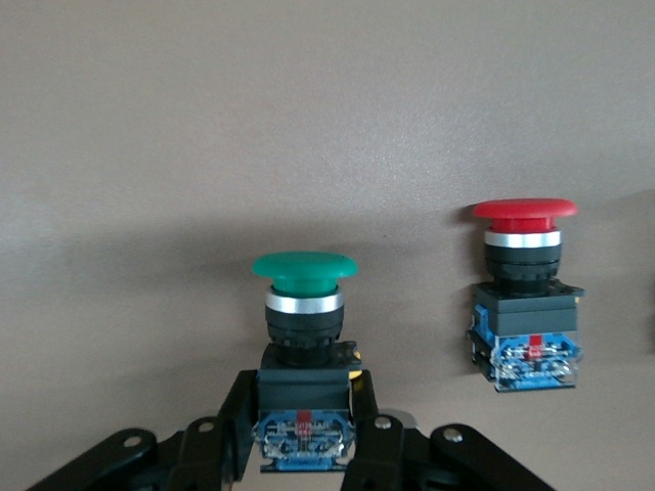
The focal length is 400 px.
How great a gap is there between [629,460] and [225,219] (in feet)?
0.76

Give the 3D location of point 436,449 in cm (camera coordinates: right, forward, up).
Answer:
(2.9, 10.6, -5.5)

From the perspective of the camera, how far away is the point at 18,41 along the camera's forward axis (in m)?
0.17

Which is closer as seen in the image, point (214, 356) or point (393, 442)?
point (393, 442)

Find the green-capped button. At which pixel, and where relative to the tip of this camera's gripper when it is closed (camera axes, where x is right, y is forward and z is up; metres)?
(303,268), offset (0.002, -0.027, 0.052)

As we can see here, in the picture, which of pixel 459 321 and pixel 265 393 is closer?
pixel 265 393

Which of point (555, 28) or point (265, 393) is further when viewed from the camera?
point (555, 28)

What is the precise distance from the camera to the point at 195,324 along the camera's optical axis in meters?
0.18

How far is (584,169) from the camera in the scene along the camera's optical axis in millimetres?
181

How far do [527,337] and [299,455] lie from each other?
100mm

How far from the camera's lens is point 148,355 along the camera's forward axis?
187 millimetres

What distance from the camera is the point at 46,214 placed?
18.0 cm

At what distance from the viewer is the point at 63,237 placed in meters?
0.18

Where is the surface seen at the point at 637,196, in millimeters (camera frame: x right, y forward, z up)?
(143, 183, 23)

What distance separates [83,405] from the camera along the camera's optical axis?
18.8 centimetres

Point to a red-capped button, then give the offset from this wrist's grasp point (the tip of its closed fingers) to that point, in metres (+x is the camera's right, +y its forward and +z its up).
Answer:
[524, 268], offset (0.089, -0.005, 0.051)

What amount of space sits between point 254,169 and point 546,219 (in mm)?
125

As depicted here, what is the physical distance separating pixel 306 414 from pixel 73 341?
0.403ft

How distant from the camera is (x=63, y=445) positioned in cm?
19.0
